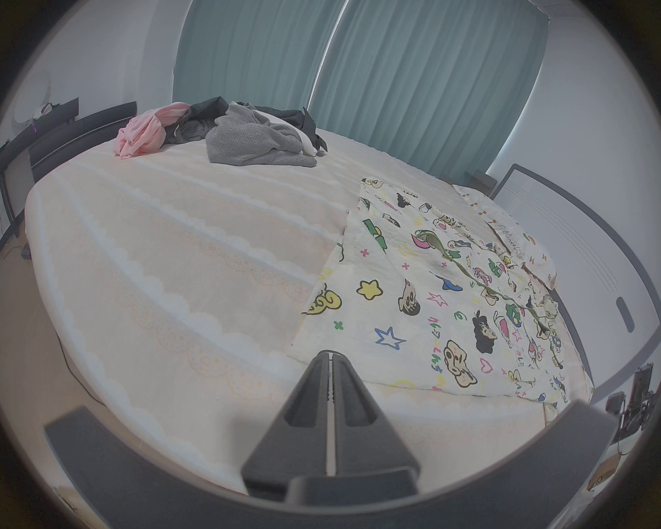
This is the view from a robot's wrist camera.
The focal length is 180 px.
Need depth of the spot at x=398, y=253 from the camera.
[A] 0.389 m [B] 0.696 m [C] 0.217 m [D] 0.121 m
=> [C]
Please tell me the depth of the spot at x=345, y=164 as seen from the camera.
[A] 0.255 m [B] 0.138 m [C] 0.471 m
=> [C]
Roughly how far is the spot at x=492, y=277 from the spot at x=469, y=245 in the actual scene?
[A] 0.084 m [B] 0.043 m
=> [A]
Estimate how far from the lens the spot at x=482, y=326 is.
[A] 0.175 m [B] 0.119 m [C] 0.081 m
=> [A]
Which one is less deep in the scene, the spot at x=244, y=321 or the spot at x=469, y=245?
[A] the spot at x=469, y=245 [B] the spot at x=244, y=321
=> [B]
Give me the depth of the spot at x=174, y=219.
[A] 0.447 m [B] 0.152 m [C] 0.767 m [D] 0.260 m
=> [B]
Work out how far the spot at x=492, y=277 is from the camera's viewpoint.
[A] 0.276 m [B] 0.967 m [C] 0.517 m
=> [A]
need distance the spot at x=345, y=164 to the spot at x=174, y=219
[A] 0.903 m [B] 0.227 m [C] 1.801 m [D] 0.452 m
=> [D]
